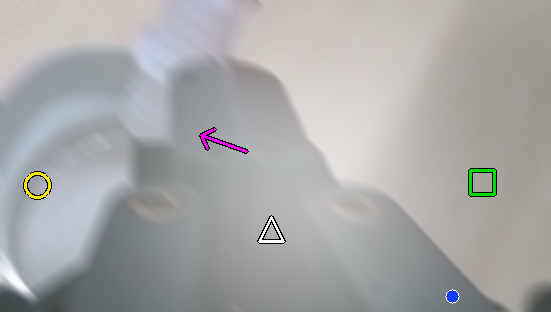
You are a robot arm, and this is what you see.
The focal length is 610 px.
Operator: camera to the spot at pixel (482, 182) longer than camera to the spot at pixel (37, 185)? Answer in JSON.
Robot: {"result": true}
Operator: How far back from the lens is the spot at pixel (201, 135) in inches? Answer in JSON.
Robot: {"result_in": 3.7}
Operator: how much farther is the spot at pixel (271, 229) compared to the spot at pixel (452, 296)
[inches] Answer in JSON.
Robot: {"result_in": 1.0}
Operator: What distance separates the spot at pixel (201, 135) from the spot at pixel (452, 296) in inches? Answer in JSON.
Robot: {"result_in": 1.8}
